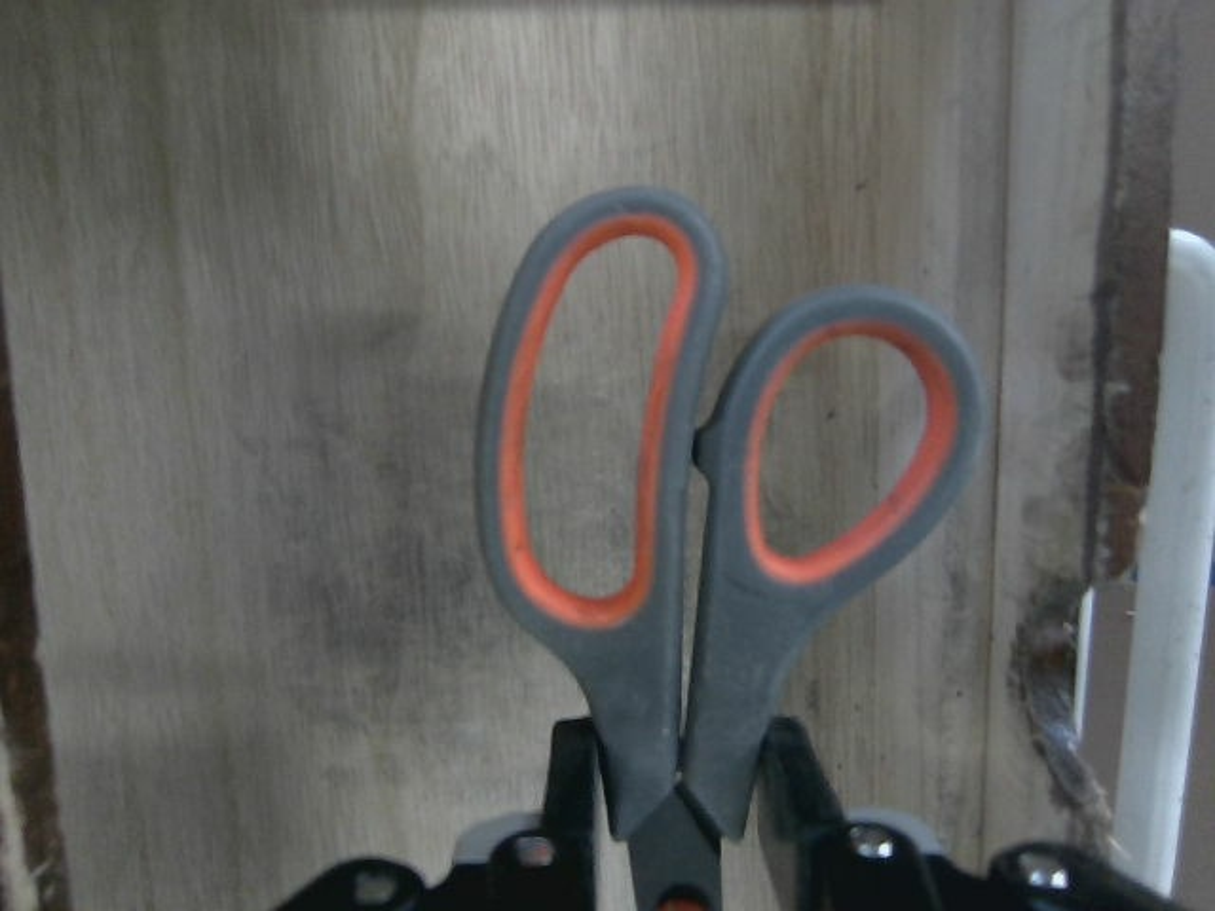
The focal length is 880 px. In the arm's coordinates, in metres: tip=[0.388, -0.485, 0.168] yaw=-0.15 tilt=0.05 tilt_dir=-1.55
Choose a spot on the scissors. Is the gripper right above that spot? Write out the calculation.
Scissors: at (722, 513)
Going straight down, the gripper lands at: (677, 775)
Gap right in the picture: about 0.006 m
Gap up in the picture: about 0.053 m
Picture right, in the arm's axes = (cos(yaw), sin(yaw)) = (cos(-0.15), sin(-0.15)) = (0.989, -0.149)
Picture up, in the arm's axes = (-sin(yaw), cos(yaw)) = (0.149, 0.989)
Move = gap right * picture right + gap up * picture up = 0.006 * (0.989, -0.149) + 0.053 * (0.149, 0.989) = (0.014, 0.052) m
Goal = tip + move = (0.388, -0.485) + (0.014, 0.052) = (0.402, -0.433) m
Distance to move = sqrt(0.014^2 + 0.052^2) = 0.054 m
Lined up (within 0.02 m)? 0.054 >= 0.02, so no
